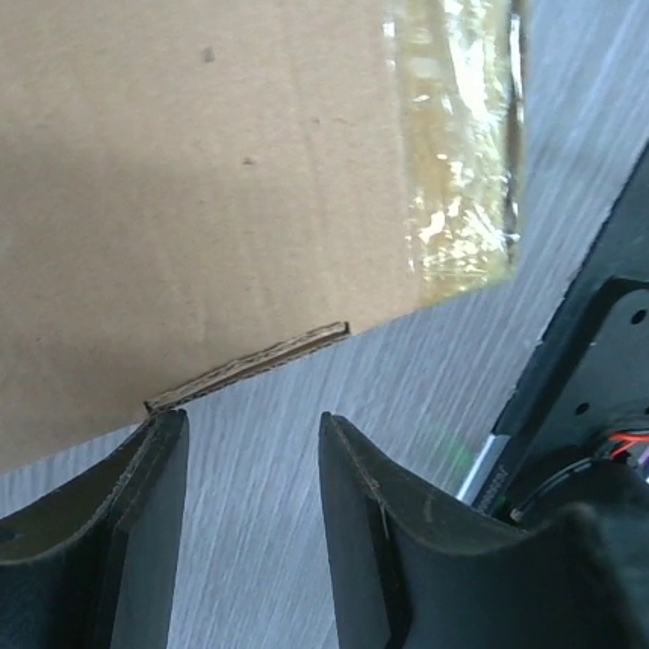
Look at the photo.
What's the fingertip-to-target distance if the target is the express box at (112, 183)? Write numbers in words.
Seven centimetres
